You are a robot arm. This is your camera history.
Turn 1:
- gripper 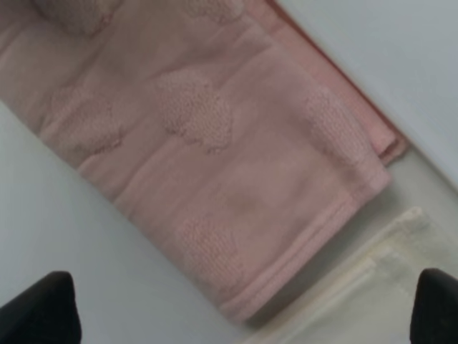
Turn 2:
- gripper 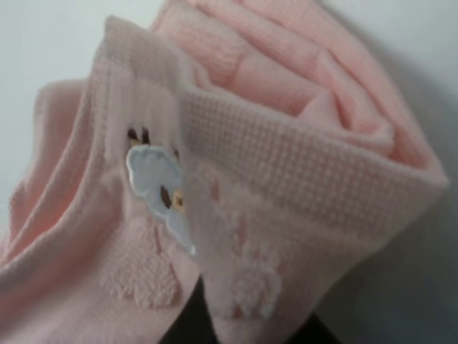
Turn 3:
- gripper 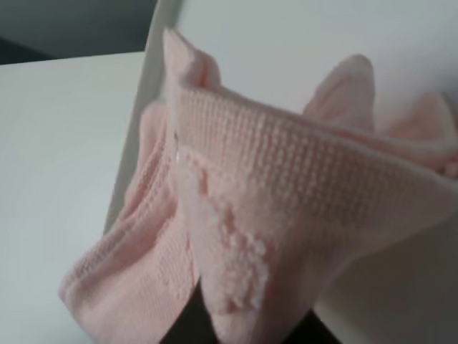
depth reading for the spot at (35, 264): 37 centimetres.
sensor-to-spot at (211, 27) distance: 27 centimetres.
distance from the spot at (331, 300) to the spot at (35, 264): 27 centimetres.
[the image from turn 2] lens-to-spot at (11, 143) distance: 27 centimetres.
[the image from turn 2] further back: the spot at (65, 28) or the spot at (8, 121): The spot at (8, 121).
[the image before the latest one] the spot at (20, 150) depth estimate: 26 centimetres.
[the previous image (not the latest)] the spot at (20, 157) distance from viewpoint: 26 centimetres.
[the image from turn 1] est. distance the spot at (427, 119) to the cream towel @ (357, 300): 10 centimetres.
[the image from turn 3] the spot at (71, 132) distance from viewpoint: 36 centimetres.
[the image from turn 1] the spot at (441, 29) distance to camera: 21 centimetres.
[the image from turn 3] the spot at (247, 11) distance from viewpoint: 25 centimetres.
